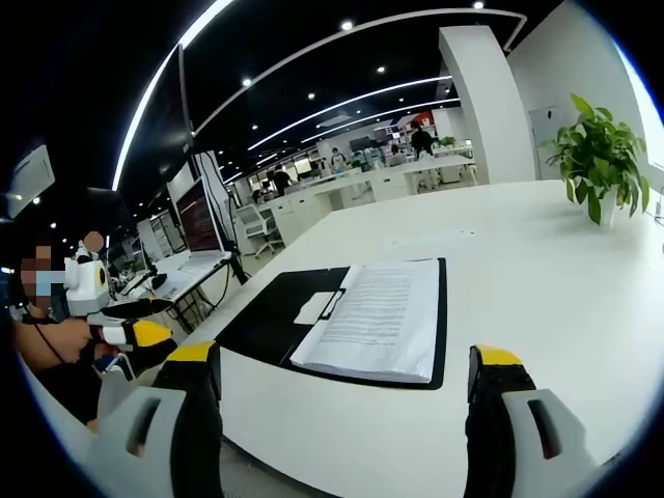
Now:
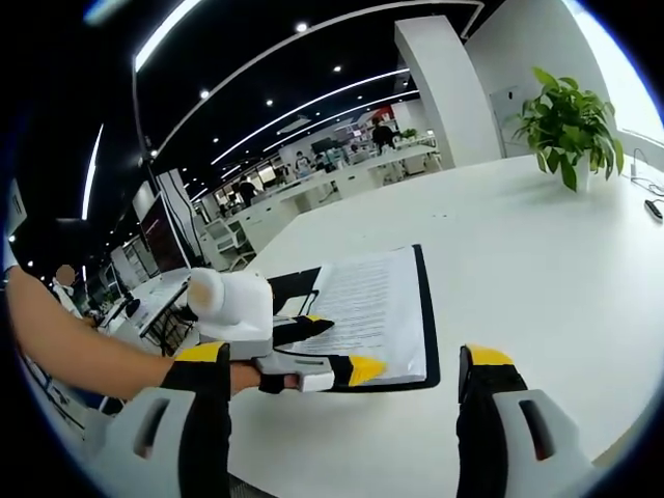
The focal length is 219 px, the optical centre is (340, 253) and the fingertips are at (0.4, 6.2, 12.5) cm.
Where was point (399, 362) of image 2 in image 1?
[409, 362]
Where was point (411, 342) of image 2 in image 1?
[422, 346]
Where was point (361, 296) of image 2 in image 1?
[383, 299]
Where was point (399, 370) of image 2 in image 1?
[408, 370]
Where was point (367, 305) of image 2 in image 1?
[388, 308]
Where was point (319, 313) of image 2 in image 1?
[342, 310]
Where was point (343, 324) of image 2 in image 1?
[363, 321]
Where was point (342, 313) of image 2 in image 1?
[364, 312]
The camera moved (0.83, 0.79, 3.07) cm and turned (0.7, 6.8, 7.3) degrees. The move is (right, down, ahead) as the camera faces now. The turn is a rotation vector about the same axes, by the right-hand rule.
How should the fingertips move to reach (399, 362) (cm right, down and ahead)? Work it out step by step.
In image 1: (409, 362)
Lens distortion: too large to triangulate
Depth ~ 21.8 cm
Right of the camera ~ 6.7 cm
Down from the camera ~ 12.2 cm
Offset = (right, down, depth) - fingertips = (6.7, 12.2, 21.8) - (0.4, 6.2, 12.5) = (6.3, 6.0, 9.3) cm
Between the fingers? no
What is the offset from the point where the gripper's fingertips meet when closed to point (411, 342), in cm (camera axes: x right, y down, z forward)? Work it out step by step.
In image 1: (422, 346)
Lens distortion: too large to triangulate
Depth ~ 23.8 cm
Right of the camera ~ 8.5 cm
Down from the camera ~ 10.7 cm
Offset = (right, down, depth) - fingertips = (8.5, 10.7, 23.8) - (0.4, 6.2, 12.5) = (8.1, 4.5, 11.3) cm
Between the fingers? no
